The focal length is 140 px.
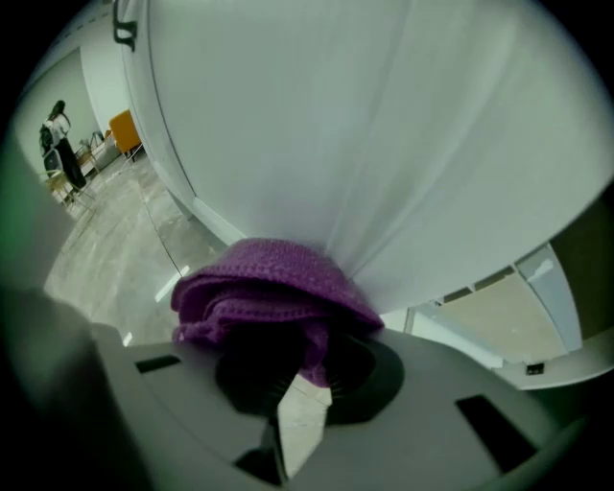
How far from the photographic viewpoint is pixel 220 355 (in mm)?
48

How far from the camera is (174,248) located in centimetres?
39.4

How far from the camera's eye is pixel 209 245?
417 millimetres

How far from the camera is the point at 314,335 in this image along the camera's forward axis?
85 millimetres

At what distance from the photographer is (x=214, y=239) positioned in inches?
16.95

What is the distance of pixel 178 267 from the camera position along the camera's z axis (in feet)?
1.194

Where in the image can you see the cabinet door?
(335, 126)

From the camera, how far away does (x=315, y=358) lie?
0.288 feet

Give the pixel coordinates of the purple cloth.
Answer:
[264,284]
